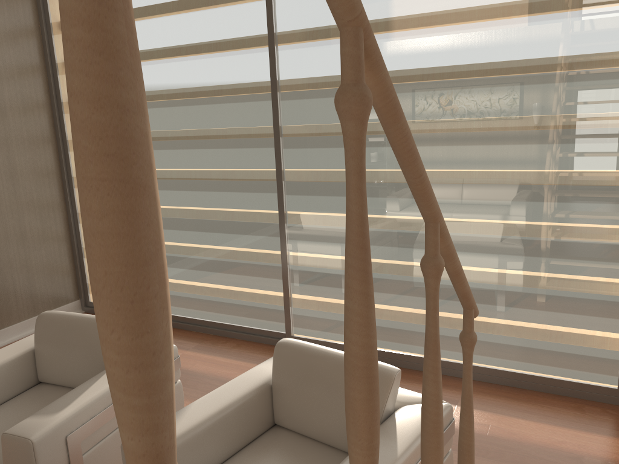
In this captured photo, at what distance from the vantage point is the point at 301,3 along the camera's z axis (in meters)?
3.39

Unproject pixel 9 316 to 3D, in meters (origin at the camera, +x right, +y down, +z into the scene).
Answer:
(-2.44, 0.69, 4.37)

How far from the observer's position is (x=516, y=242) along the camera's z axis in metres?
3.10

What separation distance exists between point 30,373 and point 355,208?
2.62 m

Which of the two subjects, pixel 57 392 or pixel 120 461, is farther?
pixel 57 392

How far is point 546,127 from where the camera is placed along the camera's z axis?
2901mm

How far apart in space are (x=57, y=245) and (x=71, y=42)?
16.0 feet

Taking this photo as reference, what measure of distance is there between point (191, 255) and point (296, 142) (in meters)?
1.34

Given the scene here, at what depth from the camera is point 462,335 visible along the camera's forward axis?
1.58 m

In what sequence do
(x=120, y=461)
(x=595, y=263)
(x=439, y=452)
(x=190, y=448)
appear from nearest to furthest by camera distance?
1. (x=439, y=452)
2. (x=190, y=448)
3. (x=120, y=461)
4. (x=595, y=263)

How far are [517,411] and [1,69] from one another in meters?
4.41

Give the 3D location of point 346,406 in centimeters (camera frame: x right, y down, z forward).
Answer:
(6, 26, 80)

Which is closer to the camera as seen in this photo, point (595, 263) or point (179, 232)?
point (595, 263)

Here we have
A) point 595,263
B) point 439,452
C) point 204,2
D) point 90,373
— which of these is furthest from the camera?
point 204,2

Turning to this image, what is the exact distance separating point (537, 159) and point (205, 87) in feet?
7.55

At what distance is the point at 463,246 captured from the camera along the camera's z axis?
324 cm

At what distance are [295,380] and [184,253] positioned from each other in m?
2.33

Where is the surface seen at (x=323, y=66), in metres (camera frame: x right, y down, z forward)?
(0.09, -1.05, 3.41)

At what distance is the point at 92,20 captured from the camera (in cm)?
32

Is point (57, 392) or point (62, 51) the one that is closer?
point (57, 392)

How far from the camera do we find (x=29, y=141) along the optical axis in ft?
14.6

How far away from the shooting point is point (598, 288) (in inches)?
116

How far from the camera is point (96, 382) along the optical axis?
2.36 meters
